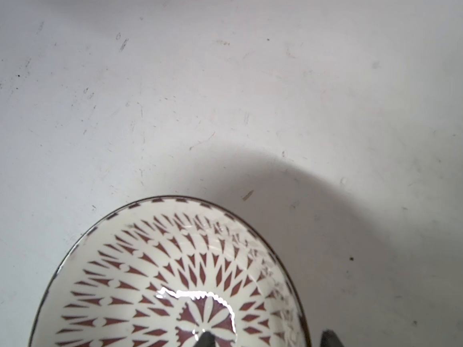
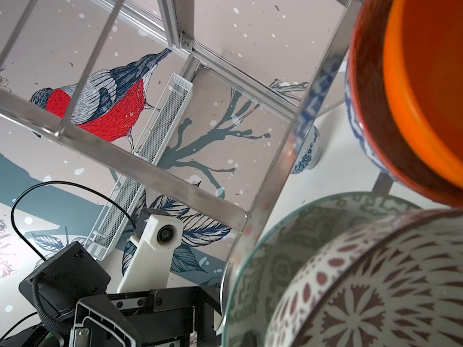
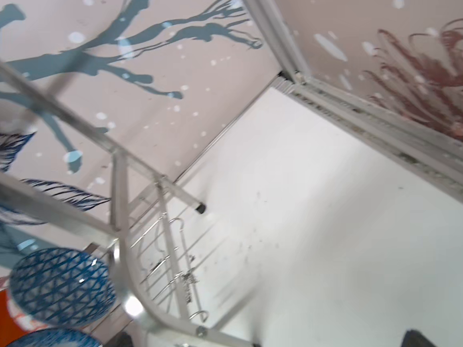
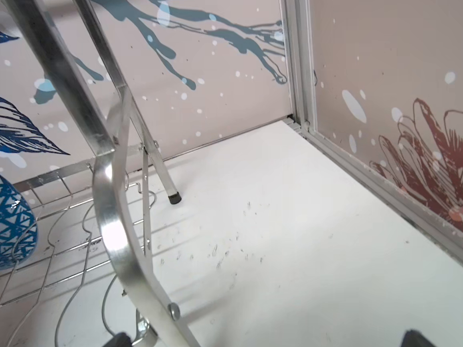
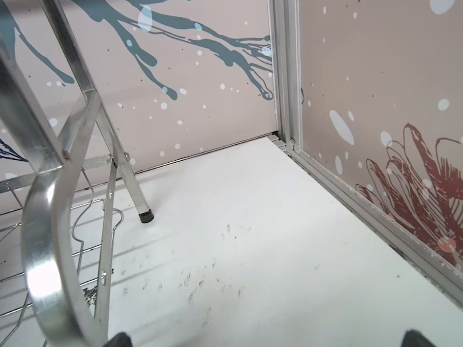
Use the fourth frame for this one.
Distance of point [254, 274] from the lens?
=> 261 mm, roughly.
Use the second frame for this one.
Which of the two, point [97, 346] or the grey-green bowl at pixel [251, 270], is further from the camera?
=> It would be point [97, 346].
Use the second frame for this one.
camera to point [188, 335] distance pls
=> It's 307 mm away.
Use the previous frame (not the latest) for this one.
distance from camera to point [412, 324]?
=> Around 185 mm.
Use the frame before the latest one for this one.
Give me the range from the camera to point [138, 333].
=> About 156 mm from the camera.
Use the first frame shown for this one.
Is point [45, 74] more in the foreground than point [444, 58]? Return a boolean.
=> false
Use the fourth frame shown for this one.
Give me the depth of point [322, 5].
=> Roughly 406 mm.
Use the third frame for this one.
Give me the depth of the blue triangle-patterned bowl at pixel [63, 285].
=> Roughly 399 mm.
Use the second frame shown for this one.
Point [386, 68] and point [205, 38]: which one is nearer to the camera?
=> Should be point [386, 68].
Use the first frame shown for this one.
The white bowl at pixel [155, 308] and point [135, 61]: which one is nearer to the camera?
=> The white bowl at pixel [155, 308], by the look of it.
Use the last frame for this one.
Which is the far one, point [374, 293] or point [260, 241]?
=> It's point [260, 241].
